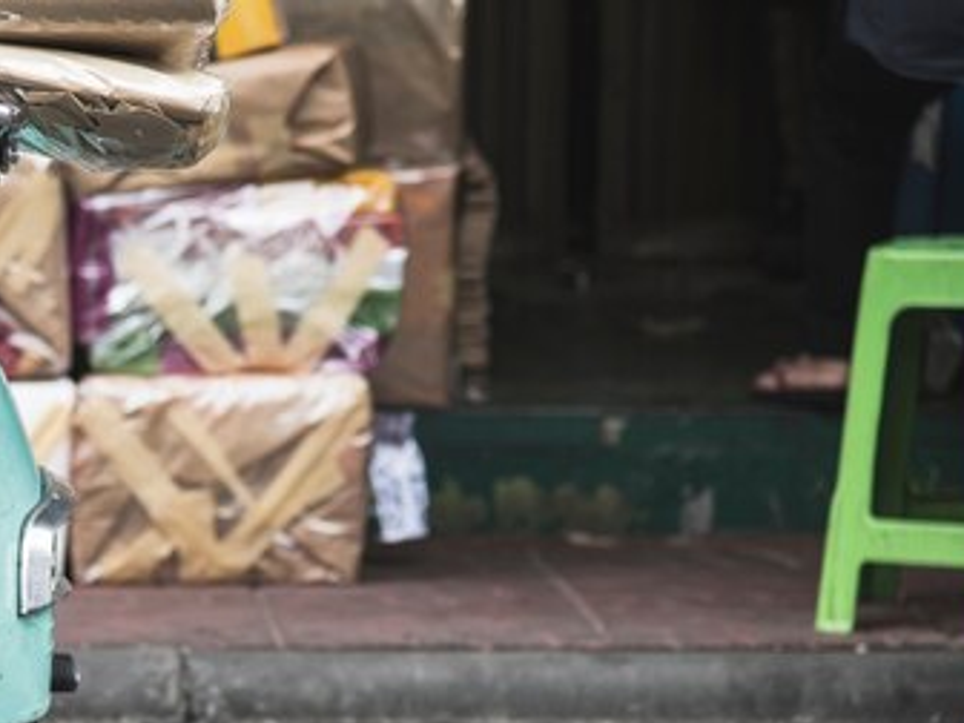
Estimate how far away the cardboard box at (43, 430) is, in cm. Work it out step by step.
Edges: (60, 378), (60, 479)
Physical span: about 21.2 cm
Span in the image = 479 - 378 = 101 px
Focal length: about 5110 px
Depth = focal length * physical span / span in the image = 5110 * 21.2 / 101 = 1072.6 cm
